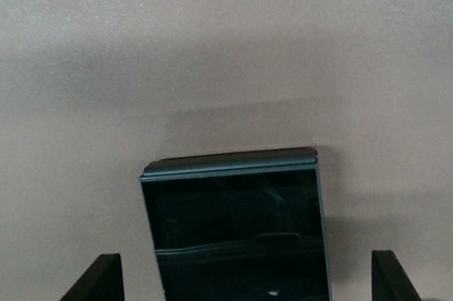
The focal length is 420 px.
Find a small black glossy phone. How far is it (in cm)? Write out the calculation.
Position in the image: (237, 219)
Edge pixels: (157, 259), (325, 243)
Apparent size = sqrt((325 - 157)^2 + (259 - 243)^2) = 169 px
Actual size ≈ 6.5 cm
Distance from the camera = focal length * actual size / apparent size = 420 * 6.5 / 169 = 16.2 cm
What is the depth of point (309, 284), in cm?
16.1
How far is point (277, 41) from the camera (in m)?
0.165
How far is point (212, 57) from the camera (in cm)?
16.9
